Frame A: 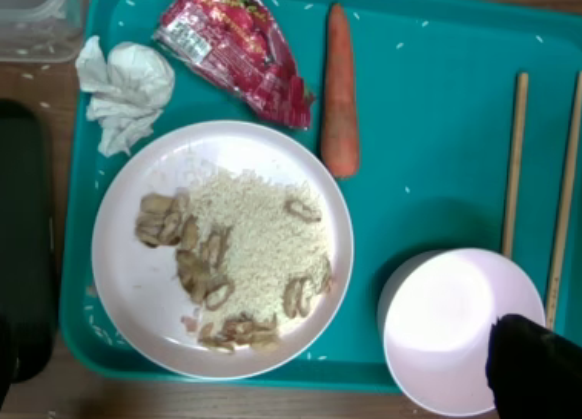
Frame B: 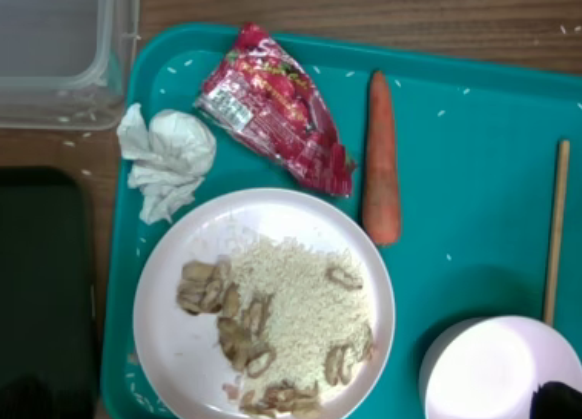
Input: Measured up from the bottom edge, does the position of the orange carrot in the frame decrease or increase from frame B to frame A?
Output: increase
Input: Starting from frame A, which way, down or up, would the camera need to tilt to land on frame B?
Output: up
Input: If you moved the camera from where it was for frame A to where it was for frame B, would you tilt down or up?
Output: up
